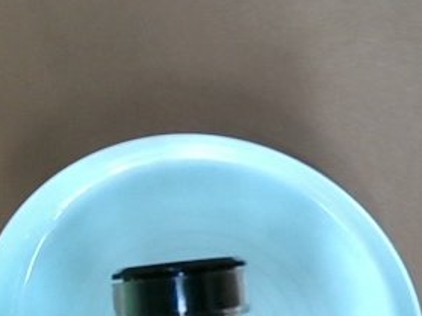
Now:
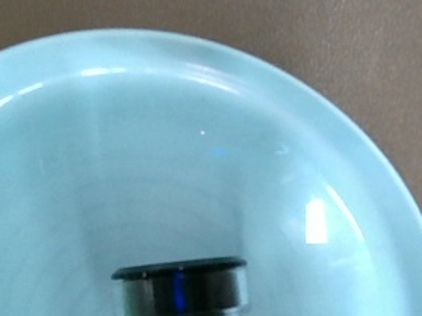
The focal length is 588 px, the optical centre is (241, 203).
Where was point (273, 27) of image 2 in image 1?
[271, 108]
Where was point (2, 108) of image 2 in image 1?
[84, 193]
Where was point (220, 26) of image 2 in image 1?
[231, 113]
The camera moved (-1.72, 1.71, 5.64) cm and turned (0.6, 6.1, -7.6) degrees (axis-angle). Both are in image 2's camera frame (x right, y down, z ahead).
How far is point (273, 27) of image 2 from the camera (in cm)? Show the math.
Same point in image 1: (271, 108)
Lens distortion: small
Corrected for the turn = (271, 108) rotated by (-0.6, -6.1, 7.6) degrees = (220, 115)
Parallax in y = 115 − 27 = 88 px
Pixels from centre = 115 − 203 = -88 px
Depth = (focal length × move down − pixels from centre × move ahead) / parallax = (588 × 1.71 − (-88) × 5.64) / 88 = (1005.48 − (-496.32)) / 88 = 1501.8 / 88 = 17.1 cm
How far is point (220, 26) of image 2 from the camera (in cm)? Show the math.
Same point in image 1: (231, 113)
Lens distortion: small
Corrected for the turn = (231, 113) rotated by (-0.6, -6.1, 7.6) degrees = (180, 114)
Parallax in y = 114 − 26 = 88 px
Pixels from centre = 114 − 203 = -89 px
Depth = (focal length × move down − pixels from centre × move ahead) / parallax = (588 × 1.71 − (-89) × 5.64) / 88 = (1005.48 − (-501.96)) / 88 = 1507.44 / 88 = 17.1 cm
